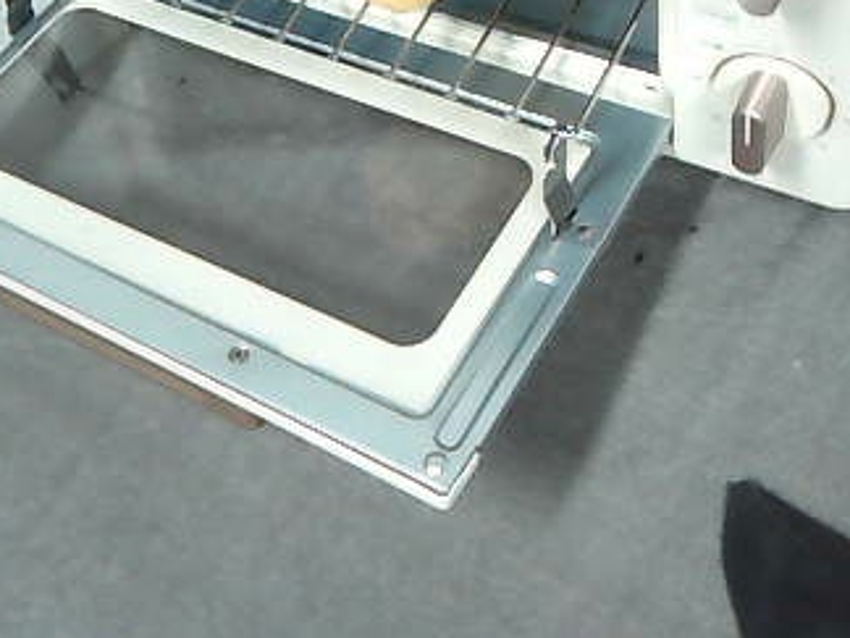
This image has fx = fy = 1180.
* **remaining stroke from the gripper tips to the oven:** 35 centimeters
